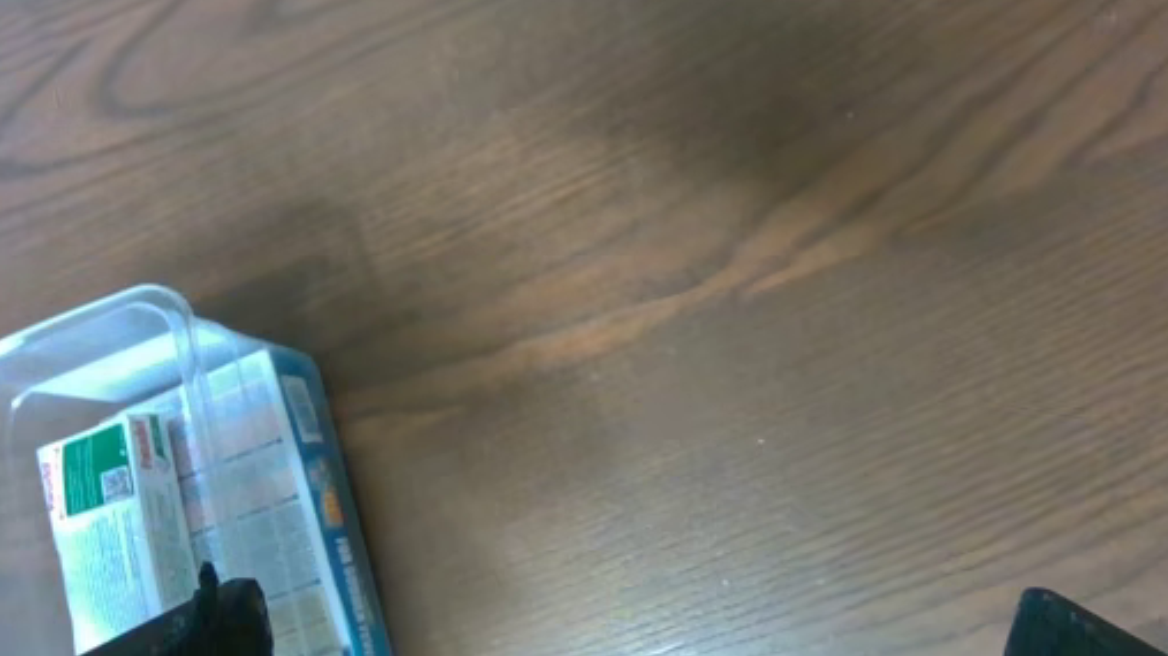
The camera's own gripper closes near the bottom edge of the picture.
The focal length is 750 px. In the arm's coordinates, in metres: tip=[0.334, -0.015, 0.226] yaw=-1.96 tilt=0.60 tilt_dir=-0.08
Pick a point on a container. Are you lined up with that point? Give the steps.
Container: pixel (86, 364)
Spot straight below the gripper: (749, 527)
Gap right in the picture ≈ -0.274 m
Gap up in the picture ≈ 0.067 m
Picture right, in the arm's axes = (cos(yaw), sin(yaw)) = (cos(-1.96), sin(-1.96)) = (-0.379, -0.925)
Picture up, in the arm's axes = (-sin(yaw), cos(yaw)) = (0.925, -0.379)
Move = gap right * picture right + gap up * picture up = -0.274 * (-0.379, -0.925) + 0.067 * (0.925, -0.379) = (0.166, 0.228) m
Target = tip + move = (0.334, -0.015) + (0.166, 0.228) = (0.500, 0.213) m
Distance to move = sqrt(0.166^2 + 0.228^2) = 0.282 m
Lined up (within 0.02 m)? 0.282 >= 0.02, so no
